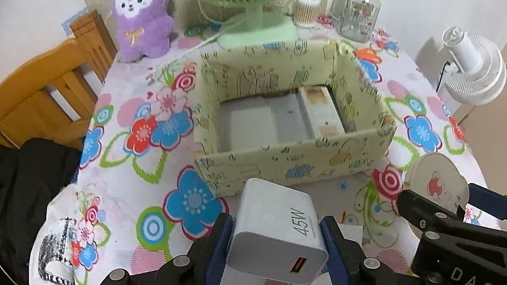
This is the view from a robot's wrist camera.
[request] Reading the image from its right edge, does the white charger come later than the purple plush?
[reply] no
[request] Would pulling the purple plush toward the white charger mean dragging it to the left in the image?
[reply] no
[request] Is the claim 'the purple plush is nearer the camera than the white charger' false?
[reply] yes
